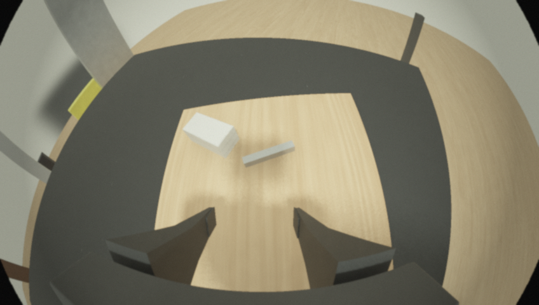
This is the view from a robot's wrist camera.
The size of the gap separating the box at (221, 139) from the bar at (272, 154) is 0.02m.
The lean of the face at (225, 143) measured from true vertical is 0°.
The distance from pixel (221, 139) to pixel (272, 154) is 0.06m.
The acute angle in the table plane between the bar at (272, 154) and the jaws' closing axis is 17°.
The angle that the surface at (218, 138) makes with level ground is 1°.
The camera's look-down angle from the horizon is 59°.
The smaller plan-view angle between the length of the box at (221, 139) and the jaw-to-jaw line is 30°.
